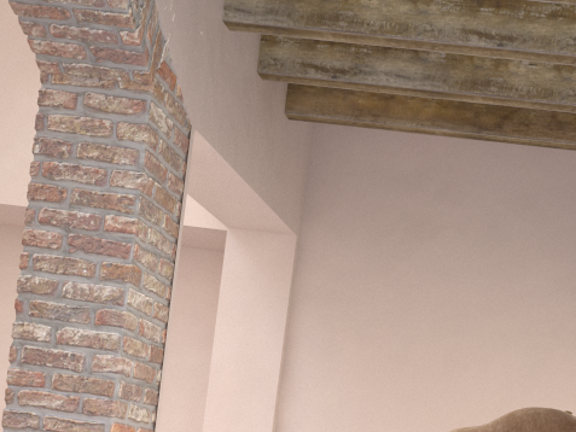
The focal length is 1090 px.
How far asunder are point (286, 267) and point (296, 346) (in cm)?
43

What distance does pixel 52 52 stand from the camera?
13.3 feet

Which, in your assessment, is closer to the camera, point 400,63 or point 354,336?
point 400,63

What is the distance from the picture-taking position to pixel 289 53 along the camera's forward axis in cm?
519

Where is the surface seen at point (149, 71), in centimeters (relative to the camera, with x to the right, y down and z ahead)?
(-45, -45, 399)

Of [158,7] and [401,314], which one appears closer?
[158,7]

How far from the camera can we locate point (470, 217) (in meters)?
6.06

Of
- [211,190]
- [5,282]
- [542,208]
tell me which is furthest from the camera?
[5,282]

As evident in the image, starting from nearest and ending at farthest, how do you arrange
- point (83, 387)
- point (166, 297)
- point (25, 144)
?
point (83, 387), point (166, 297), point (25, 144)

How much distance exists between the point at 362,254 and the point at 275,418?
1.01 metres

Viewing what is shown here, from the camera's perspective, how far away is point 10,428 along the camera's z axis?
12.7 ft

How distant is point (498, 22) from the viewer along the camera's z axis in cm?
446

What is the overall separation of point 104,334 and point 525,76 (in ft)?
7.21

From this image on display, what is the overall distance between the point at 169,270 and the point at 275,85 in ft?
5.06

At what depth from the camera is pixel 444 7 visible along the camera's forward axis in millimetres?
4521

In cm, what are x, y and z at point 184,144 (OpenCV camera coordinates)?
(-37, -24, 436)

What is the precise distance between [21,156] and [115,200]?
2870mm

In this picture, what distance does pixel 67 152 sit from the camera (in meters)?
4.04

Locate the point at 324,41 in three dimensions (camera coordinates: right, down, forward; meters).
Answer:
(0.17, -0.72, 5.17)

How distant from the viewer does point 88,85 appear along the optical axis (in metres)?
4.08

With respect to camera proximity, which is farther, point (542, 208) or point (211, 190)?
point (542, 208)

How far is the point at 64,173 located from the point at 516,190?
9.23 ft

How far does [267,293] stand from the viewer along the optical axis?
6.13 meters
